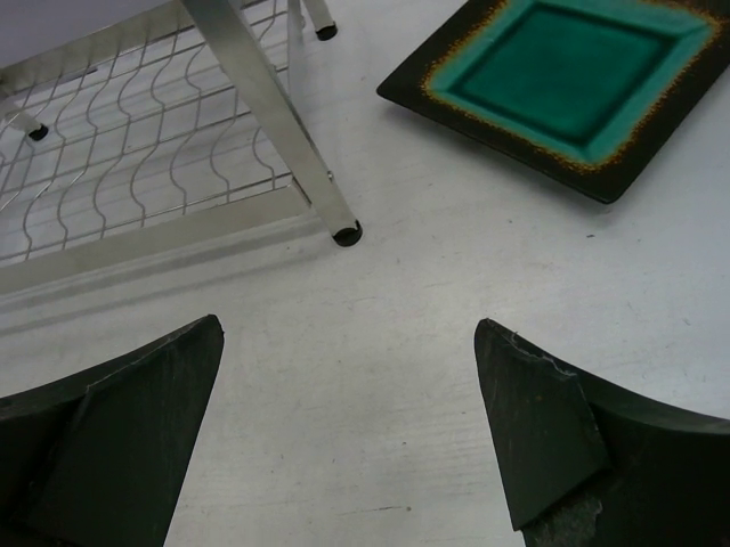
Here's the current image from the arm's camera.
Question: How far away from the viewer does pixel (79, 222) sit?
Answer: 447 mm

Question: depth from camera for pixel (654, 264)
Answer: 268 mm

Question: Need to know how much deeper pixel (7, 172) is than pixel (290, 275).
Answer: 186 mm

